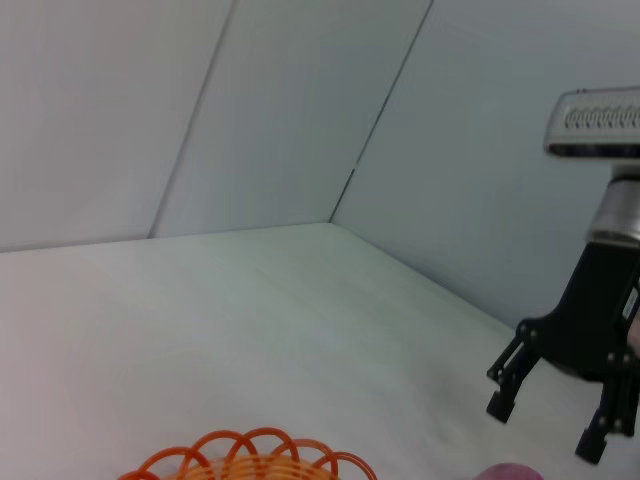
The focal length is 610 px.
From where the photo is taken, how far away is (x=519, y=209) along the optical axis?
81.3 cm

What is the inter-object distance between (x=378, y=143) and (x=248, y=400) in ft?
1.851

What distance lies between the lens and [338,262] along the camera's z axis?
77.9cm

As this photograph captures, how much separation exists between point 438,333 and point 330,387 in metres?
0.241

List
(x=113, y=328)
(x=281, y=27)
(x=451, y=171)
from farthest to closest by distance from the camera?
1. (x=451, y=171)
2. (x=281, y=27)
3. (x=113, y=328)

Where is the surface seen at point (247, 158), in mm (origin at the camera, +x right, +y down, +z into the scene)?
(-74, -94, 681)

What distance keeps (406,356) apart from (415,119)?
40.5 cm

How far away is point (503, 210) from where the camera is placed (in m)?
0.823

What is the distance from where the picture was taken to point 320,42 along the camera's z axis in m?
0.689

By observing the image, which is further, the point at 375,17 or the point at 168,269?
the point at 375,17

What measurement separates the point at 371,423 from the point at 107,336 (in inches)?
8.15

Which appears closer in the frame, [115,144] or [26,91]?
[26,91]

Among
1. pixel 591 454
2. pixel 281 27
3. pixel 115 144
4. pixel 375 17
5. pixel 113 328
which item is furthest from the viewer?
pixel 375 17

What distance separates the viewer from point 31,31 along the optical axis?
0.411m

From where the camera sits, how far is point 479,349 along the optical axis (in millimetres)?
702

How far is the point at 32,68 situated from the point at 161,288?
201mm

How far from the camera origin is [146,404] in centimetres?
38.6

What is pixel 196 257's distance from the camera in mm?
617

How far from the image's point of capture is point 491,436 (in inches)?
20.89

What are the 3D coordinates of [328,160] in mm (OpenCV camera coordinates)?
(21, -114, 842)

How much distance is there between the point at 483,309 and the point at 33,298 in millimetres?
596

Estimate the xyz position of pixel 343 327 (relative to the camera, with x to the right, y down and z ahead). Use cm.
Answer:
(3.0, 8.5, 60.7)

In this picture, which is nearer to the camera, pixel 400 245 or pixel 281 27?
pixel 281 27
